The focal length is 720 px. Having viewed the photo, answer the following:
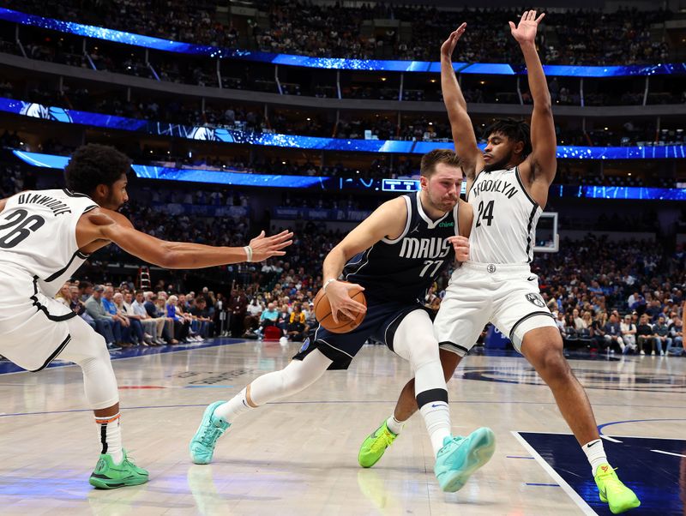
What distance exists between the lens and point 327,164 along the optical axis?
139 ft

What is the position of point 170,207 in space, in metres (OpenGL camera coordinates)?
(-8.71, 2.53, -36.25)

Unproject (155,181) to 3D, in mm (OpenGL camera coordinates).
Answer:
(-10059, 4120, -38625)

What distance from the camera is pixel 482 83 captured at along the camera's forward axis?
42656 mm

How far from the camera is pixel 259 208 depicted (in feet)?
132

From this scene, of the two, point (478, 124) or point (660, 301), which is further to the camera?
point (478, 124)

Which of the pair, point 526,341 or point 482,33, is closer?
point 526,341

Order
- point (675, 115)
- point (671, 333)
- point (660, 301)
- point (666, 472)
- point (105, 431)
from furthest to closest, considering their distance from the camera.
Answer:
point (675, 115), point (660, 301), point (671, 333), point (666, 472), point (105, 431)

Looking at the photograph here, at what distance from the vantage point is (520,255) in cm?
412

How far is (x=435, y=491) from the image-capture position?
3.71 metres

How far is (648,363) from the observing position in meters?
16.6

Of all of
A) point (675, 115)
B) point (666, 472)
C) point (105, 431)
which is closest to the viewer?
point (105, 431)

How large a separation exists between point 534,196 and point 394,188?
33.1 meters

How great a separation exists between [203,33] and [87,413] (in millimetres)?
37060

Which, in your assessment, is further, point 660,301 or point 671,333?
point 660,301

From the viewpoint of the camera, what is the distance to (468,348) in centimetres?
408

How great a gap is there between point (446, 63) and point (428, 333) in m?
1.98

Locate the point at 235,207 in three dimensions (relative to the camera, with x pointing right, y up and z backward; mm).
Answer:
(-5614, 2662, -37531)

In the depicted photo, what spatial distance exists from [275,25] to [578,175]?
1956 centimetres

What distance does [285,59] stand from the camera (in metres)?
40.1

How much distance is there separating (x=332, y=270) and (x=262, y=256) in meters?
0.36

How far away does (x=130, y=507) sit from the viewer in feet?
10.5

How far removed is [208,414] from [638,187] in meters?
36.4
